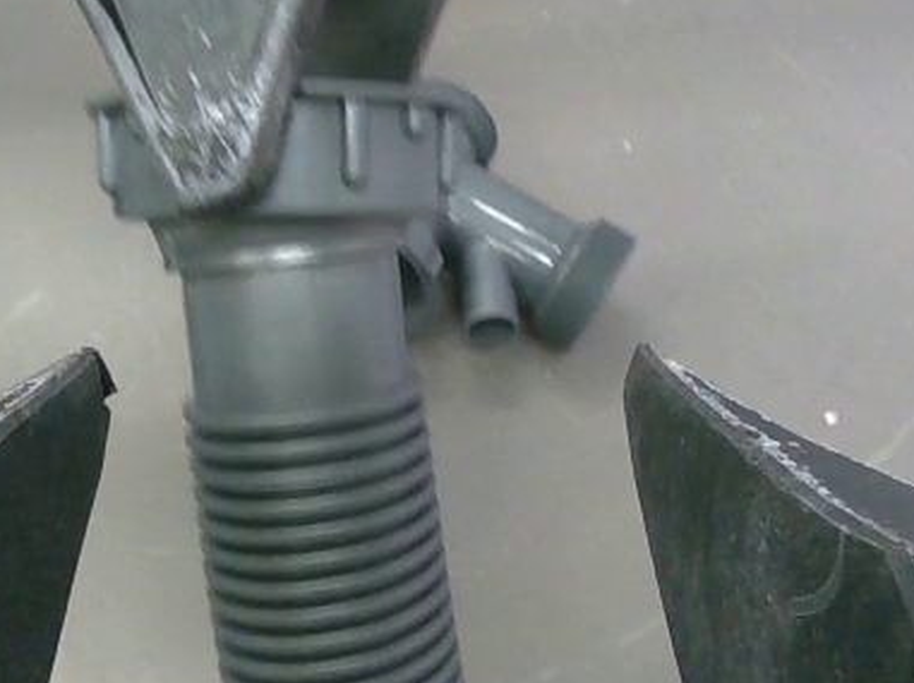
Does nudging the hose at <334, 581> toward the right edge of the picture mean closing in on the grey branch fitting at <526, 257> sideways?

Yes.

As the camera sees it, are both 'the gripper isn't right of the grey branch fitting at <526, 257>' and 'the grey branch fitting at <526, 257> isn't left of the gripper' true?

Yes.

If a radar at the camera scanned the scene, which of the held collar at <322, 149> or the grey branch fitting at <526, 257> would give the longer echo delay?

The grey branch fitting.

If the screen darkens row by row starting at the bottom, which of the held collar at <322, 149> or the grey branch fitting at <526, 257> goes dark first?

The grey branch fitting.

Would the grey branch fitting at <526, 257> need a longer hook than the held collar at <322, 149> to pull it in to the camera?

Yes.

